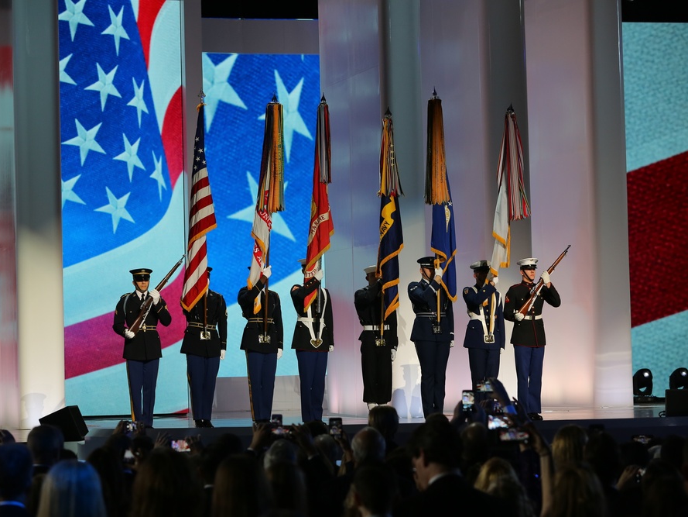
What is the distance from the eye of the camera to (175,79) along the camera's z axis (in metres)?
25.5

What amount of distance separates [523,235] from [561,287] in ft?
7.36

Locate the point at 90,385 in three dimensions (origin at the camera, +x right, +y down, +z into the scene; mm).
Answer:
(-2891, 1446, 24218)

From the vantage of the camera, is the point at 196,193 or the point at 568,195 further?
the point at 568,195

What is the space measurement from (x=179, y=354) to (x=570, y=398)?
4.87 meters

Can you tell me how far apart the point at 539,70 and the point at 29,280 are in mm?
6684

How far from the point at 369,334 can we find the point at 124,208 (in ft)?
20.4

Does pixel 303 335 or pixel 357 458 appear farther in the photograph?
pixel 303 335

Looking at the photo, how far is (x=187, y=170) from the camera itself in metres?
25.5

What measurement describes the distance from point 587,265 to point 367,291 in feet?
14.1

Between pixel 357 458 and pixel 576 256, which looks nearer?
pixel 357 458

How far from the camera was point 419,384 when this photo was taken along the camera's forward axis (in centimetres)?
2061

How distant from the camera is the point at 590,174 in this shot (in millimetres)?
22406

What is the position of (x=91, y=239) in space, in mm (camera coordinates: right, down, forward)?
(-2862, -220, 24125)

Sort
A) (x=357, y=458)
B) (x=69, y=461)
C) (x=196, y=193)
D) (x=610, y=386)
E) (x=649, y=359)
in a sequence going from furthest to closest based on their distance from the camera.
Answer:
(x=649, y=359) → (x=610, y=386) → (x=196, y=193) → (x=357, y=458) → (x=69, y=461)

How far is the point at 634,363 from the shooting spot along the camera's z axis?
26.5 meters

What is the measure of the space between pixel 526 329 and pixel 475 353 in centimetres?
50

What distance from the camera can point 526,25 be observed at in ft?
79.0

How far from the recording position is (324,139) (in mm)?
19359

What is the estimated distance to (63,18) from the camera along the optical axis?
79.3 ft

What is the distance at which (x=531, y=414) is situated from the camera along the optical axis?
707 inches

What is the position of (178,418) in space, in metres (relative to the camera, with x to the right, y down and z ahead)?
(-1.80, 1.74, 23.08)

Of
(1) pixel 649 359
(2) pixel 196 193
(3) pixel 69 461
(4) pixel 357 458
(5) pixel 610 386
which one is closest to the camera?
(3) pixel 69 461
